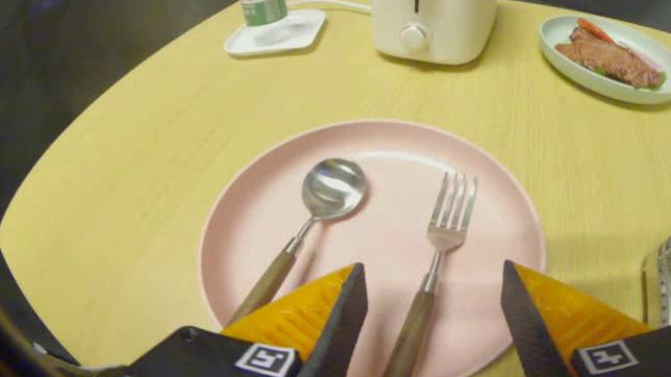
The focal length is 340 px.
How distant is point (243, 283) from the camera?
21.5 cm

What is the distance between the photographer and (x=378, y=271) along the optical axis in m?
0.209

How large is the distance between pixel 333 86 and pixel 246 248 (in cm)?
21.8

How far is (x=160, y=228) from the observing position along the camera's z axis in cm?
27.3

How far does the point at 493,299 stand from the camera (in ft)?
0.570

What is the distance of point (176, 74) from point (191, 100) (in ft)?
0.336

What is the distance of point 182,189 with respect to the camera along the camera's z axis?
0.976 feet

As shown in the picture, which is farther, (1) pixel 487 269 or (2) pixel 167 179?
(2) pixel 167 179

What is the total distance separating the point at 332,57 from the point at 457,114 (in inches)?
7.45

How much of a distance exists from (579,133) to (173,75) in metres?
0.528

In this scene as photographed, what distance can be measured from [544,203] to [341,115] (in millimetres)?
204

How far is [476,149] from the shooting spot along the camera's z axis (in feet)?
0.732

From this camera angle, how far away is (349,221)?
0.236m

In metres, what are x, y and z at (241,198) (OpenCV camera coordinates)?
(-0.069, 0.010, 0.243)

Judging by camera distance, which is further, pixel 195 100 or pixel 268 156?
pixel 195 100

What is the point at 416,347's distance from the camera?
15.2 cm

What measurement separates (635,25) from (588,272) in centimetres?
54.9

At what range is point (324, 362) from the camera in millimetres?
91

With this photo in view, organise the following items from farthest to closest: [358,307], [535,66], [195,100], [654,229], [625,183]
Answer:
[195,100]
[535,66]
[625,183]
[654,229]
[358,307]

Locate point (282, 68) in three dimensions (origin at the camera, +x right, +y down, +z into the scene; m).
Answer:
(-0.073, -0.165, 0.399)

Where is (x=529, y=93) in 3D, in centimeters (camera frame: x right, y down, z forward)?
(19.5, -10.9, 29.3)

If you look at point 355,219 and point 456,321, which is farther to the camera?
point 355,219

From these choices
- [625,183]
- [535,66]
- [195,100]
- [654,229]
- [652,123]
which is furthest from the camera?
[195,100]
